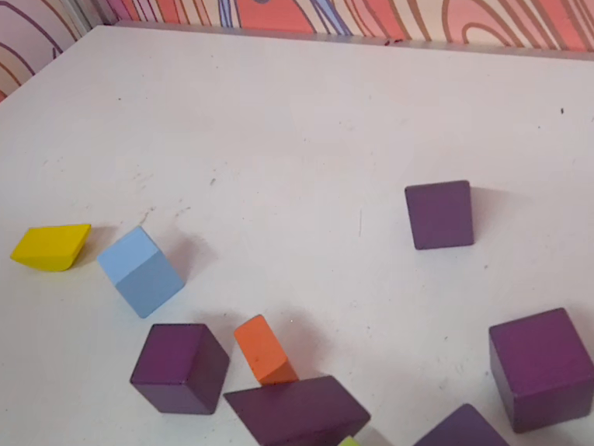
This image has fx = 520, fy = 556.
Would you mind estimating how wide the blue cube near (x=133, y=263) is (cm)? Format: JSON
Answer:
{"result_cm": 4.1}
